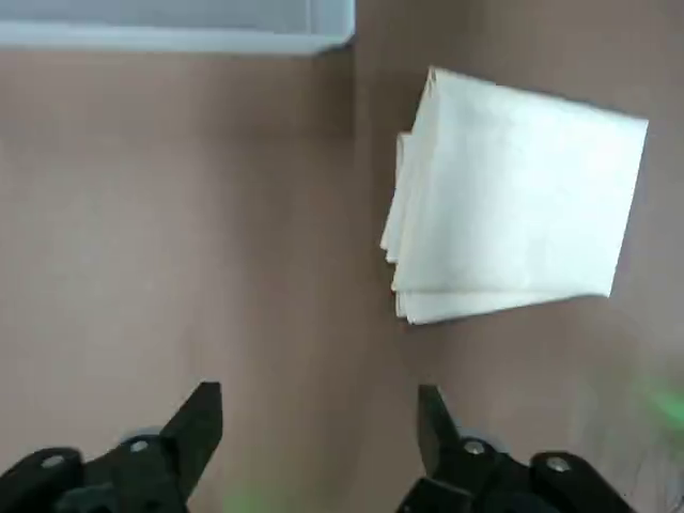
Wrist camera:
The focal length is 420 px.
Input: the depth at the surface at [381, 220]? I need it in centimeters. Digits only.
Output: 47.7
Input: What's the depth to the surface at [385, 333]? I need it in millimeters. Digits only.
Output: 515
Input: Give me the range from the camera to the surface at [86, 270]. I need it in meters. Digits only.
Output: 0.405
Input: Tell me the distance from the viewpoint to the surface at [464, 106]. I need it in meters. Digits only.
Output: 0.450
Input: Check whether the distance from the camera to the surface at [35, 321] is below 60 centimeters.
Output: yes
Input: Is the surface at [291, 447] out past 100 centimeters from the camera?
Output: no
